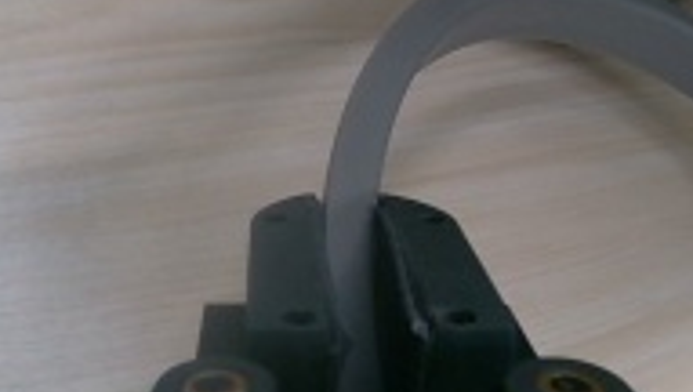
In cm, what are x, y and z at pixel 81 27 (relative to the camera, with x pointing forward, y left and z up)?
(15.6, 5.4, 3.4)

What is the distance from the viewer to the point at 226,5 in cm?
17.8

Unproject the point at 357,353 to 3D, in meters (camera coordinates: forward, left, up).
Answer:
(0.093, -0.001, -0.019)

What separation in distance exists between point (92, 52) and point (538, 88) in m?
0.125

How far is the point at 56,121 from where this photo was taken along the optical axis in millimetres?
146

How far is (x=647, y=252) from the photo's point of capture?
22.3cm

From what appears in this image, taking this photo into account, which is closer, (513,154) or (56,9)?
(56,9)

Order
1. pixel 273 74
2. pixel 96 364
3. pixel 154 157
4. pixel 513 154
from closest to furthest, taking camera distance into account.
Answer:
pixel 96 364
pixel 154 157
pixel 273 74
pixel 513 154

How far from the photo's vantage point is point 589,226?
214 millimetres

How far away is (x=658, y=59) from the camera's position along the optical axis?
210 mm

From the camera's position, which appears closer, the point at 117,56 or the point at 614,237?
the point at 117,56

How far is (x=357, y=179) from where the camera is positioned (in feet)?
0.363

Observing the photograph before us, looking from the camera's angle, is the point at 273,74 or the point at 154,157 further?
the point at 273,74

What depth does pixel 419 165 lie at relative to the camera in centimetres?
19.0

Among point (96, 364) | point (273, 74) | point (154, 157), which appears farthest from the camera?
point (273, 74)

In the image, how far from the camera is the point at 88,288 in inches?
5.43

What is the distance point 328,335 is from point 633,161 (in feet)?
0.588

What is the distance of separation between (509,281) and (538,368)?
0.117 metres

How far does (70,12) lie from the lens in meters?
0.156

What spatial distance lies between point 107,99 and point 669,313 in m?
0.157

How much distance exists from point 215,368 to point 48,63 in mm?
99

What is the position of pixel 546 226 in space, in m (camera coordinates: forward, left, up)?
(0.205, -0.050, -0.008)
